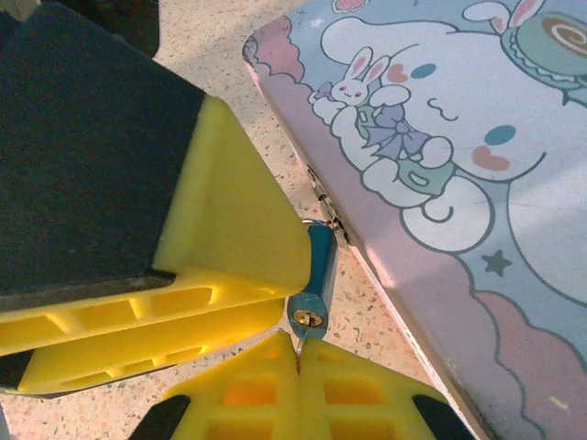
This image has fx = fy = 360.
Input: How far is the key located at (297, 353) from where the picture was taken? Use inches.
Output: 3.2 inches.
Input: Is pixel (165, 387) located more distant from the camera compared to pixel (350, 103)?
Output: Yes.
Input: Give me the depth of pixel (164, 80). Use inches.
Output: 2.4 inches.
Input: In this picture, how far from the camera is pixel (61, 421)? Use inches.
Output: 6.9 inches.
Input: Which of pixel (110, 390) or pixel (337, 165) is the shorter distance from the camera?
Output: Pixel (337, 165).
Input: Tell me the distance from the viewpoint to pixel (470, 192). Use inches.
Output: 3.5 inches.
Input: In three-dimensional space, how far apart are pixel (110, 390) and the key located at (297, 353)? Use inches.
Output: 5.5 inches.
